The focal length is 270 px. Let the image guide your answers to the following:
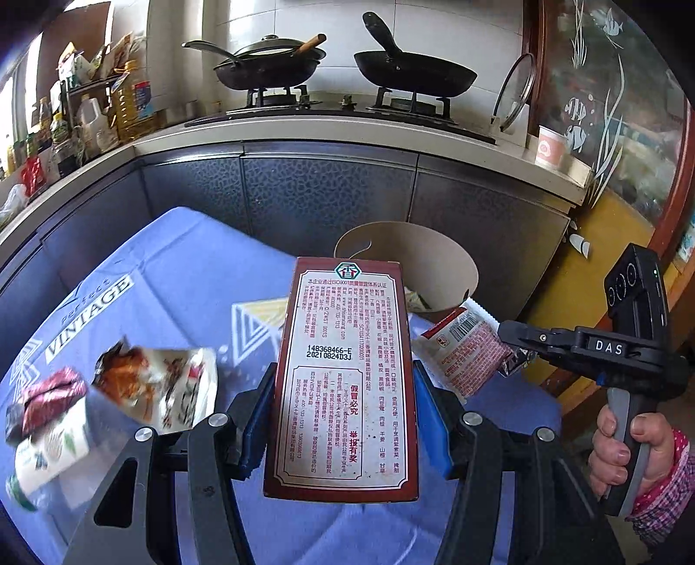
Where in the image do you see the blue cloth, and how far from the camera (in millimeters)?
(186, 278), 263 millimeters

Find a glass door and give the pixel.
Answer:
(617,130)

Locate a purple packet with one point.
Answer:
(48, 400)

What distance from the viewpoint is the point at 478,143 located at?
0.375 meters

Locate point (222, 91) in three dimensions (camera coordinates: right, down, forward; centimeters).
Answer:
(-51.4, -87.3, 78.0)

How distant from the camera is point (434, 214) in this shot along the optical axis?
0.499m

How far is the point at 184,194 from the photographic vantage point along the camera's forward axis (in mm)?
584

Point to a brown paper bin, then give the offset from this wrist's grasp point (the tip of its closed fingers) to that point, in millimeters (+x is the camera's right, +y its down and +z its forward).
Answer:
(435, 264), offset (157, -94, 310)

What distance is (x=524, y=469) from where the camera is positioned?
56 mm

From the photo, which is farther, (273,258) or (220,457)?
(273,258)

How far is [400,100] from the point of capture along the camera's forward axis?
0.528 metres

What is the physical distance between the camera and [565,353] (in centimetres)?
14.1

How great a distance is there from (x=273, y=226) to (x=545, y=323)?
71.7 centimetres

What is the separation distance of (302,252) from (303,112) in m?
0.335

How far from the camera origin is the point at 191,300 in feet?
0.797

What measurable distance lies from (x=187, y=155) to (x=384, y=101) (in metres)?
0.536

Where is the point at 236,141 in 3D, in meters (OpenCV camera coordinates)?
(-0.231, -0.340, 0.468)

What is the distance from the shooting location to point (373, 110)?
1.646 ft

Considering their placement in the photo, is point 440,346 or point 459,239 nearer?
point 440,346

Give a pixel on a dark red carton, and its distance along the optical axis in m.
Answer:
[345,373], 0.104 m

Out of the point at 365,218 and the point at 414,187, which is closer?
the point at 414,187

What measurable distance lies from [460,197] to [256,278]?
41.1 centimetres
